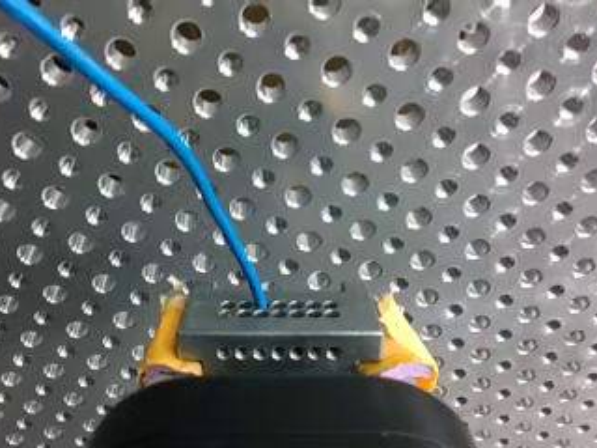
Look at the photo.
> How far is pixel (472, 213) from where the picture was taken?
0.206 meters
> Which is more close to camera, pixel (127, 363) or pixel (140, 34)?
pixel (140, 34)
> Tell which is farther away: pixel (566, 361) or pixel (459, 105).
pixel (566, 361)
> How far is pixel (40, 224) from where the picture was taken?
0.197 meters
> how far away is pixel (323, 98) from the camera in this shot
0.175 meters
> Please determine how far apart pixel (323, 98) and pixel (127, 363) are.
0.142 meters
